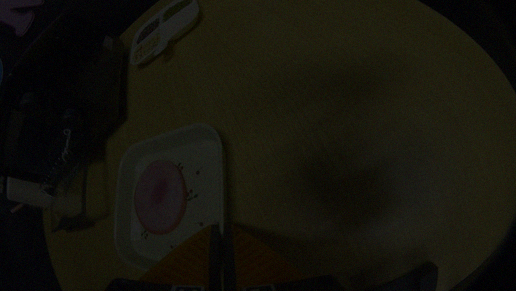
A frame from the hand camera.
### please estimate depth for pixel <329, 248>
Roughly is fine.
5 in

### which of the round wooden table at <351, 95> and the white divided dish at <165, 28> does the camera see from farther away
The white divided dish

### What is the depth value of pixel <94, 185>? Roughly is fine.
11 in

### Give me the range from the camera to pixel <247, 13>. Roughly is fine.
9 in

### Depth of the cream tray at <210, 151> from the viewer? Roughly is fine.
8 in

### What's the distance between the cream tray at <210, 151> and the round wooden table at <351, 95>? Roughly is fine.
5 in

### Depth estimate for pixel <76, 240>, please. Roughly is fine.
11 in

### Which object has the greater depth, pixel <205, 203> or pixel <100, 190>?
Pixel <100, 190>

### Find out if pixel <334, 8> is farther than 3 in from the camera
Yes

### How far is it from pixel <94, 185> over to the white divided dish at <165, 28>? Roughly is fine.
13 in

